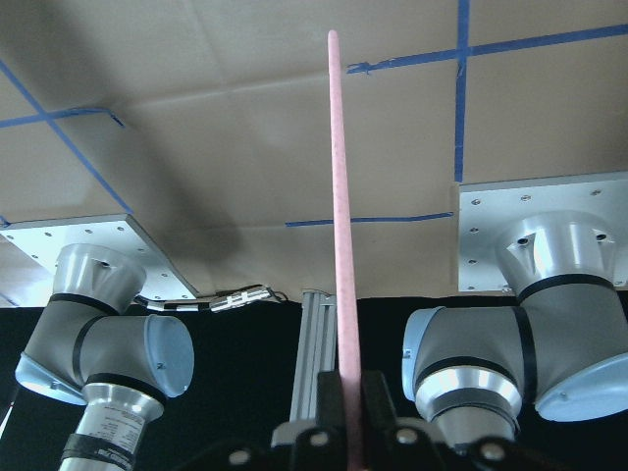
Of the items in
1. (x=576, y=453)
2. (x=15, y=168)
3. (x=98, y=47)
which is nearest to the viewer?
(x=98, y=47)

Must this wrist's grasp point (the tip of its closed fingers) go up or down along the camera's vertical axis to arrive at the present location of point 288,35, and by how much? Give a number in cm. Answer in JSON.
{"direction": "up", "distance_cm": 25.0}

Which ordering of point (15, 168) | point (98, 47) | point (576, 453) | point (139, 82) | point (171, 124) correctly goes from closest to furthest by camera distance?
point (98, 47) < point (139, 82) < point (171, 124) < point (15, 168) < point (576, 453)

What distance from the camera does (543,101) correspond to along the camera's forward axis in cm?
46.9

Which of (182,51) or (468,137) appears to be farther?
(468,137)

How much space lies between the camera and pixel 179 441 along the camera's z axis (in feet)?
2.707

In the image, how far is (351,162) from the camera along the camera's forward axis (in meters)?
0.565

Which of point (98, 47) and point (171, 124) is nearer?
point (98, 47)

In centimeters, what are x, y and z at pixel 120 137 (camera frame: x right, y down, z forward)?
(-25.1, -11.9, 57.1)

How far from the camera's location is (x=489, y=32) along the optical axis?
41.6 centimetres

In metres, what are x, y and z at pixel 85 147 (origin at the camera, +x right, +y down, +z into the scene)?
(-0.305, -0.111, 0.591)

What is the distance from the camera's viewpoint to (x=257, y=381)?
835mm

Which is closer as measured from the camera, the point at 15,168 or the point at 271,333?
the point at 15,168

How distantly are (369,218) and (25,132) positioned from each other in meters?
0.468

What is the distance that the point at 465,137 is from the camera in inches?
20.37

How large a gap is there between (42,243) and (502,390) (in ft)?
2.455

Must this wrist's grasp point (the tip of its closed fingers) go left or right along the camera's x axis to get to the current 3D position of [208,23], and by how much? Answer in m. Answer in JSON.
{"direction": "left", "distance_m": 0.118}

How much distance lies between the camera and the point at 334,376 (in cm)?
15.0

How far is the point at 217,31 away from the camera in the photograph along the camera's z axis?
1.447 feet

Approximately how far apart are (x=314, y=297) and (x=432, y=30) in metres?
0.532

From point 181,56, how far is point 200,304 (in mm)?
542

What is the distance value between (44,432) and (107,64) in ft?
4.159

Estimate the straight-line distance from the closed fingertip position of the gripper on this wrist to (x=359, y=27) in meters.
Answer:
0.366

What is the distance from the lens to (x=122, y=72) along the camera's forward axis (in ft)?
1.607

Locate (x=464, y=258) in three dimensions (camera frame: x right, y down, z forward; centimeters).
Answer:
(22.1, 4.0, 69.3)

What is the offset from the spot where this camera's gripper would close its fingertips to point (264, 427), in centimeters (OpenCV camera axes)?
(-10.7, 27.9, 63.0)

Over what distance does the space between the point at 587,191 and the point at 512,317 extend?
0.180 m
